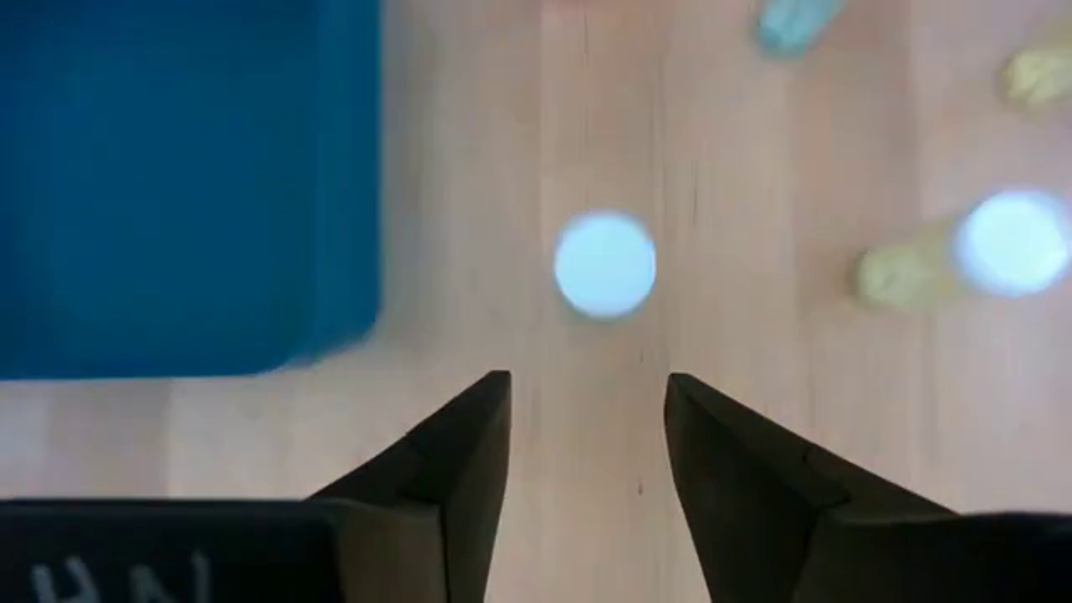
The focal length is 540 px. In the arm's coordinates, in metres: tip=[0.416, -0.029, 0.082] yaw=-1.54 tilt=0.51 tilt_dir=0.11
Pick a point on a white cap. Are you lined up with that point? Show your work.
White cap: at (605, 253)
Spot straight below the gripper: (581, 398)
Gap right in the picture ≈ 0.006 m
Gap up in the picture ≈ 0.037 m
Picture right, in the arm's axes = (cos(yaw), sin(yaw)) = (cos(-1.54), sin(-1.54)) = (0.031, -1.000)
Picture up, in the arm's axes = (-sin(yaw), cos(yaw)) = (1.000, 0.031)
Move = gap right × picture right + gap up × picture up = 0.006 × (0.031, -1.000) + 0.037 × (1.000, 0.031) = (0.037, -0.005) m
Goal = tip + move = (0.416, -0.029) + (0.037, -0.005) = (0.453, -0.034) m
Length of the move = √(0.037² + (-0.005)²) = 0.037 m
Lined up (within 0.02 m)? 0.037 ≥ 0.02, so no
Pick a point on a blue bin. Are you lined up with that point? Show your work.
Blue bin: at (191, 106)
Spot straight below the gripper: (581, 398)
Gap right in the picture ≈ -0.153 m
Gap up in the picture ≈ 0.114 m
Picture right, in the arm's axes = (cos(yaw), sin(yaw)) = (cos(-1.54), sin(-1.54)) = (0.031, -1.000)
Picture up, in the arm's axes = (-sin(yaw), cos(yaw)) = (1.000, 0.031)
Move = gap right × picture right + gap up × picture up = -0.153 × (0.031, -1.000) + 0.114 × (1.000, 0.031) = (0.109, 0.157) m
Goal = tip + move = (0.416, -0.029) + (0.109, 0.157) = (0.525, 0.128) m
Length of the move = √(0.109² + 0.157²) = 0.191 m
Lined up (within 0.02 m)? 0.191 ≥ 0.02, so no
